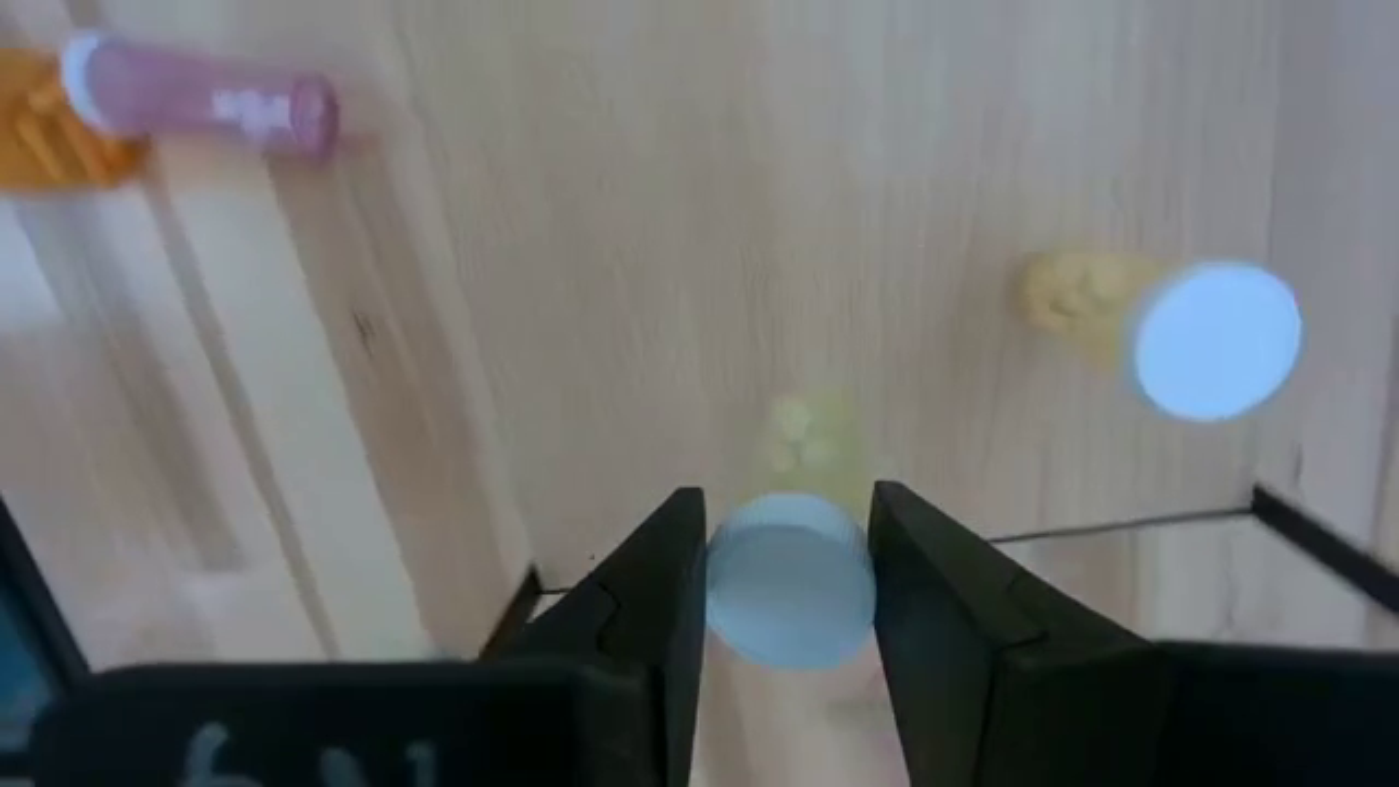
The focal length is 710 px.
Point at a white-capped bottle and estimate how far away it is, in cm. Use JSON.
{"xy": [788, 580], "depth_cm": 9.3}
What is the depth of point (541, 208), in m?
0.177
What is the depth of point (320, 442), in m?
0.247
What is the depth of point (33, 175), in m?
0.199
